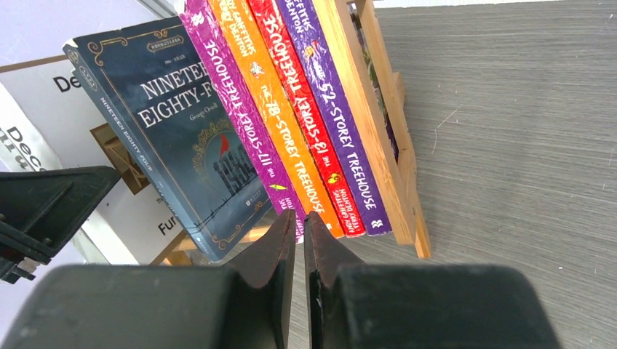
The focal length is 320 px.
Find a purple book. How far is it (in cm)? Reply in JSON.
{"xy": [198, 18], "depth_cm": 19.6}
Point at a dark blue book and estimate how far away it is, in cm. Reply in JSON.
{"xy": [140, 73], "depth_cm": 25.5}
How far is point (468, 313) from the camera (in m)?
0.03
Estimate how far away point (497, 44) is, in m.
0.34
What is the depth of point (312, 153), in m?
0.22
